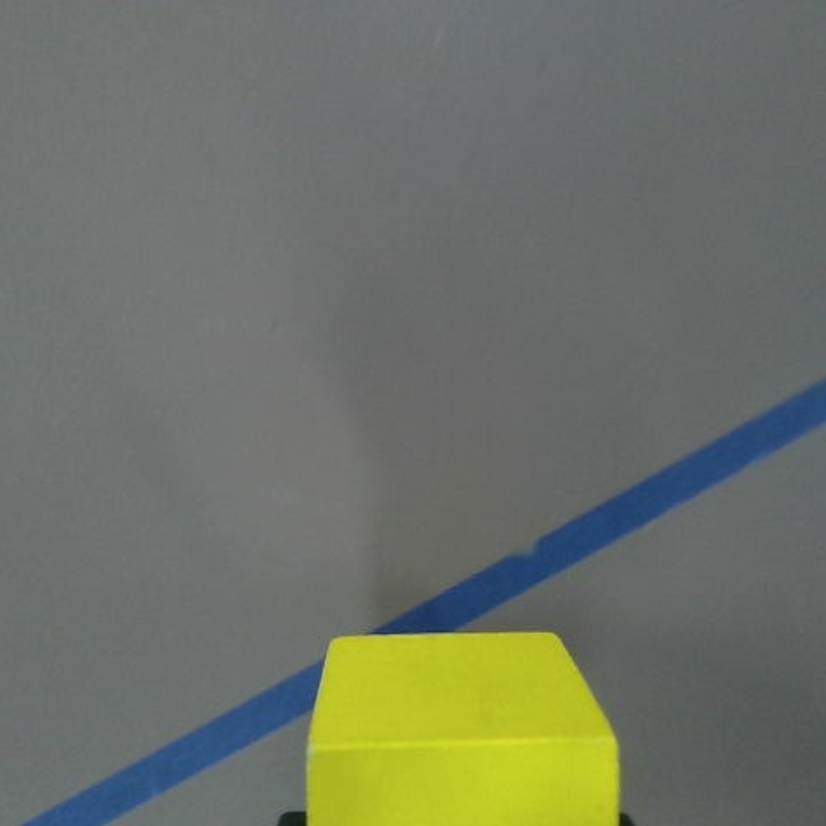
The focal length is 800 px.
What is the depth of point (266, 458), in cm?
18.4
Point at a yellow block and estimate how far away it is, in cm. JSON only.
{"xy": [439, 730], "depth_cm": 12.8}
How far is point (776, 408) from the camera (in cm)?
18.9
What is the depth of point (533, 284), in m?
0.18
